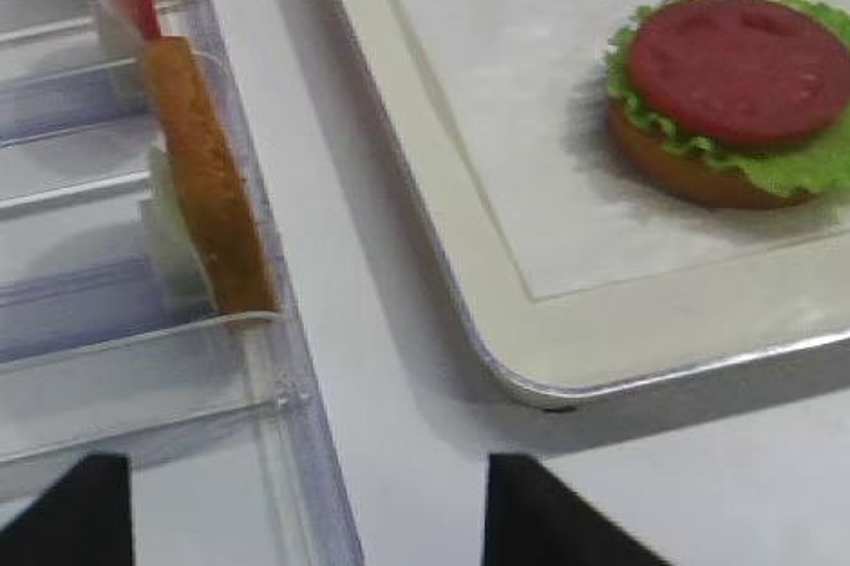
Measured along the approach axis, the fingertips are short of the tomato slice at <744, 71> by 25.1 cm.
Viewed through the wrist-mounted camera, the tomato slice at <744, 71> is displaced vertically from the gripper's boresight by 3.1 cm up.
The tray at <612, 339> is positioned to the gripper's right.
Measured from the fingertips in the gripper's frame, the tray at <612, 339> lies 11.0 cm right, 5.4 cm down and 18.7 cm forward.
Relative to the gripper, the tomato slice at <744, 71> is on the right.
